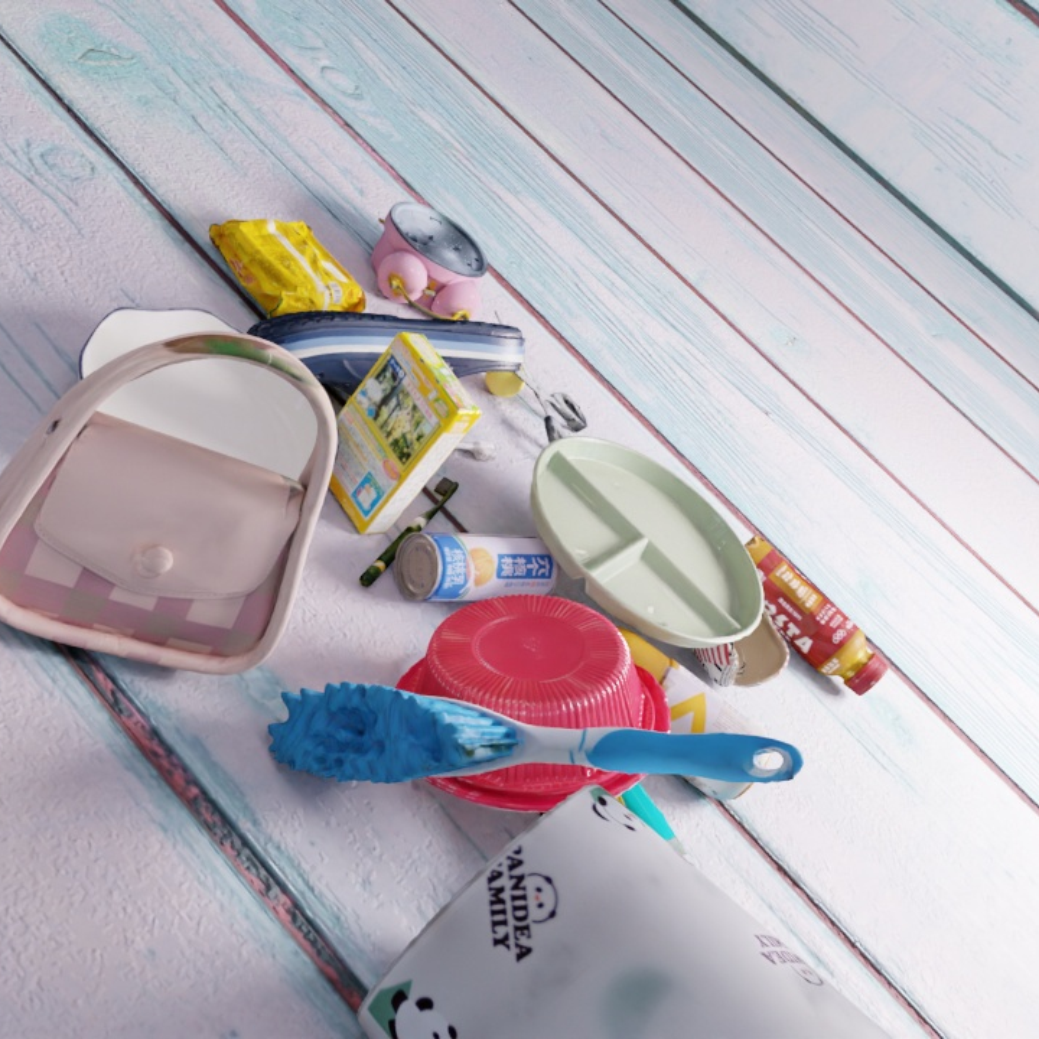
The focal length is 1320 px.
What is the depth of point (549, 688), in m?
0.863
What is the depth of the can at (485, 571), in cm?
104.5
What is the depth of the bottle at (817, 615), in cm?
125.6
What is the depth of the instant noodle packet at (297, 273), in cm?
121.2
